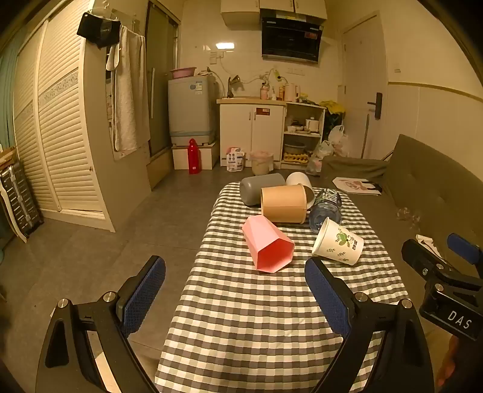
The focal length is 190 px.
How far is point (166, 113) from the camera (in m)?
1.793
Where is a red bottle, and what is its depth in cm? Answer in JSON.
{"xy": [194, 156], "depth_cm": 192.2}
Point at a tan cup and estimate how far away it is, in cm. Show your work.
Position in the image: (284, 204)
Endpoints: (261, 203), (306, 203)
Span in the image = 306 - 261 = 45 px
Physical span ~ 9.1 cm
Distance = focal length * physical span / span in the image = 190 * 9.1 / 45 = 38.4 cm
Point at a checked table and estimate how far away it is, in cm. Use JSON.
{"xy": [241, 317], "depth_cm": 21.4}
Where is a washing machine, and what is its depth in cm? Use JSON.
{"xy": [192, 112], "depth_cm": 175.8}
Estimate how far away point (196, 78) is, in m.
1.555
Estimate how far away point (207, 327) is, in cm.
20.1
